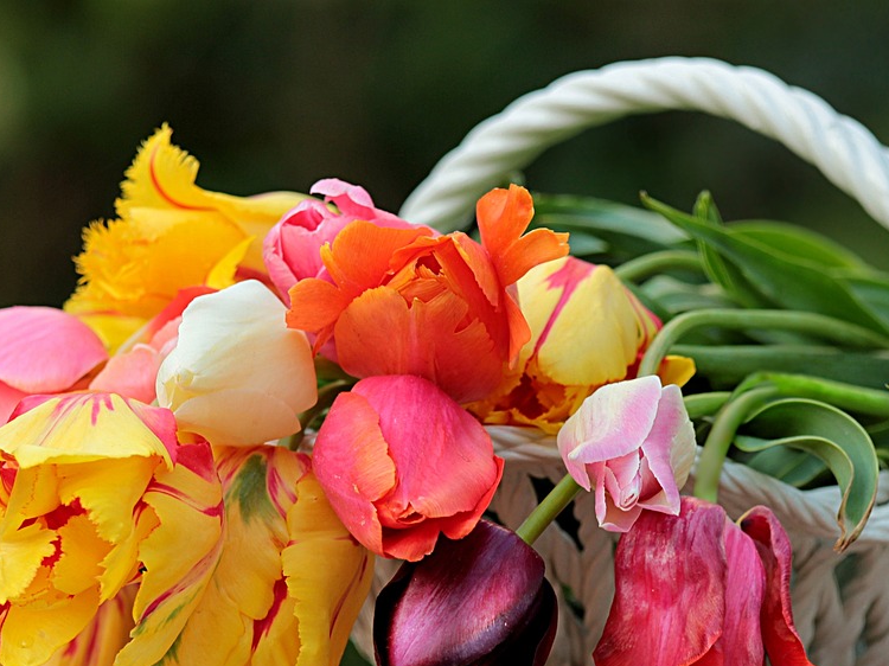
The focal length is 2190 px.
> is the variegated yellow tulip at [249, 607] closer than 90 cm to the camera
Yes.
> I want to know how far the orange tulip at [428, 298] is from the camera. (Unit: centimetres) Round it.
Around 53 cm.
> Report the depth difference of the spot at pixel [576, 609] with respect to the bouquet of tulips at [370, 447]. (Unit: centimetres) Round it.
Around 11 cm.
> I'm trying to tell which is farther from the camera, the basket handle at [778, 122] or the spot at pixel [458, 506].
The basket handle at [778, 122].
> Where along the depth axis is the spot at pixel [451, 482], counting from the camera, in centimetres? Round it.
Around 51 cm.
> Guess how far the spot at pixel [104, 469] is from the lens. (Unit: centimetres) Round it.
Around 51 cm.
